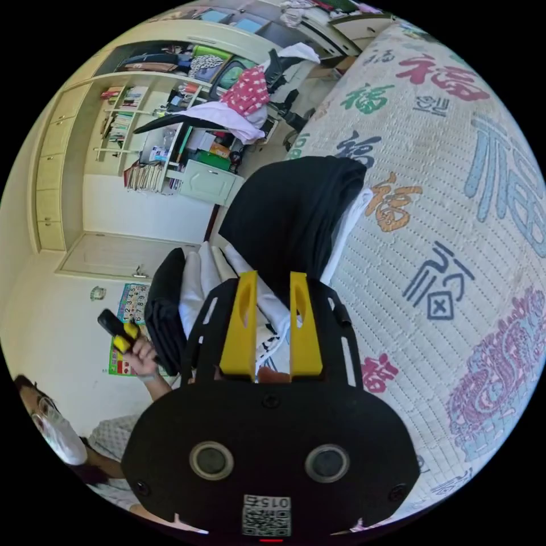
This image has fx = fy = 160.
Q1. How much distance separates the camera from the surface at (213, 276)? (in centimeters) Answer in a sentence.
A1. The distance between the lens and the surface at (213, 276) is 28.5 centimeters.

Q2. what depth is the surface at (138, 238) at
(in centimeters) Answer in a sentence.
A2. From where the picture was taken, the surface at (138, 238) is about 165.4 centimeters away.

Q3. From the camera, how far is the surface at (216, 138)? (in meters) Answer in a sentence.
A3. The camera is separated from the surface at (216, 138) by 1.199 meters.

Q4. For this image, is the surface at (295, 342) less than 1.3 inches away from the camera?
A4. no

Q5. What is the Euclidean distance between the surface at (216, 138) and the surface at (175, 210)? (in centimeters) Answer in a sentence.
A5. Taking depth into account, the surface at (216, 138) and the surface at (175, 210) are 97.2 centimeters apart.

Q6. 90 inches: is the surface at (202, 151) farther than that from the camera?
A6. no

